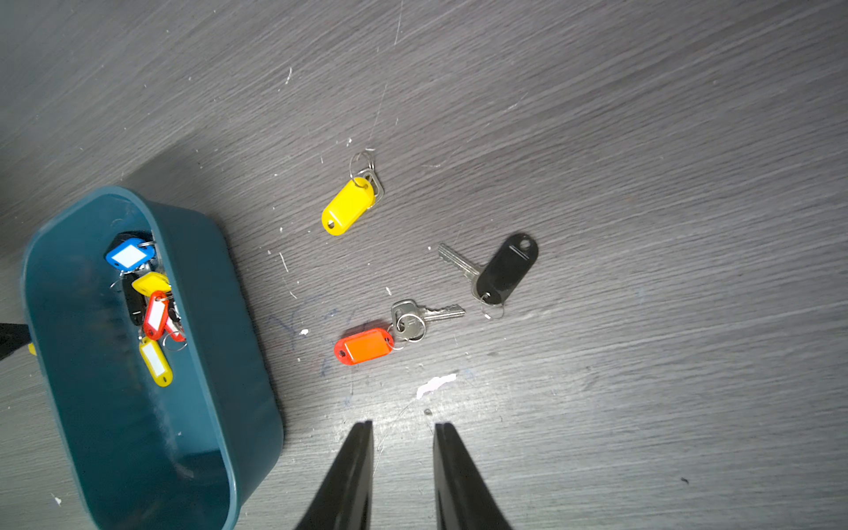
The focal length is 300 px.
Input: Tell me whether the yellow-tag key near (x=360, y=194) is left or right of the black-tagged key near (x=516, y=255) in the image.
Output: left
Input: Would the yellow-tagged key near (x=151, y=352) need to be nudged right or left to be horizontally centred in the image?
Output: right
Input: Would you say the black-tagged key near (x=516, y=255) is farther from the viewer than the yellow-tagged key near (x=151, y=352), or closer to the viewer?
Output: closer
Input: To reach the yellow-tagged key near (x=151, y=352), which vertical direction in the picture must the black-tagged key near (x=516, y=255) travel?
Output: down
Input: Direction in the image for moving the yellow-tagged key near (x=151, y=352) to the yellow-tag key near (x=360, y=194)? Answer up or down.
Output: up
